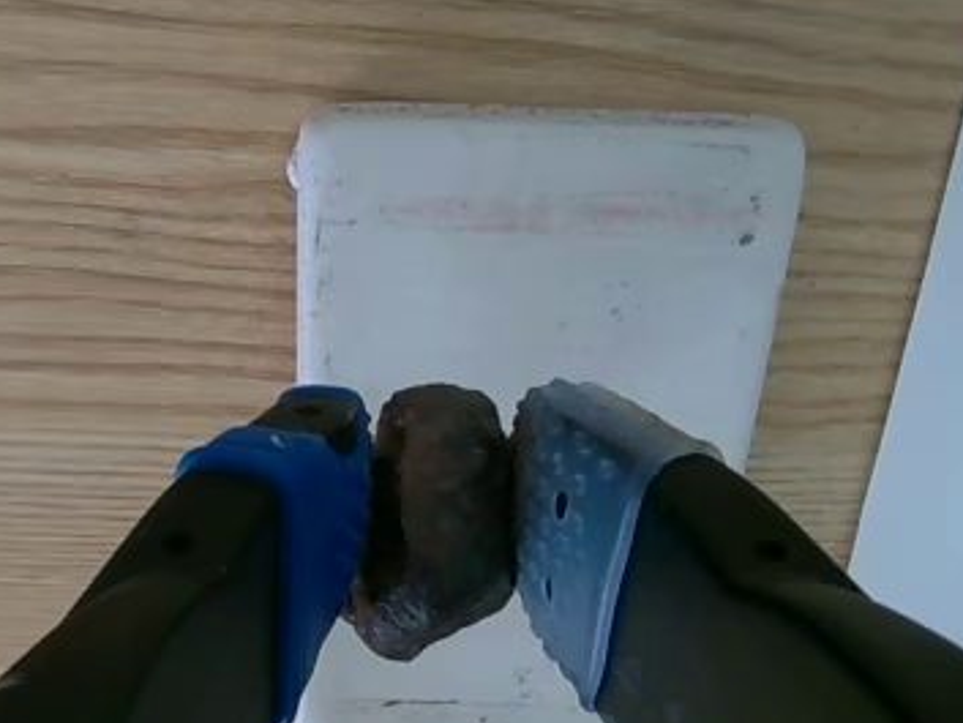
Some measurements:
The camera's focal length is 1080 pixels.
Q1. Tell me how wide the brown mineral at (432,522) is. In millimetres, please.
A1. 17 mm

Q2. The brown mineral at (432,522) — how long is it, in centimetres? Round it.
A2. 3 cm

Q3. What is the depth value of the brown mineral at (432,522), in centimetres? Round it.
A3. 13 cm

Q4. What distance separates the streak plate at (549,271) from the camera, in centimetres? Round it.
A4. 13 cm

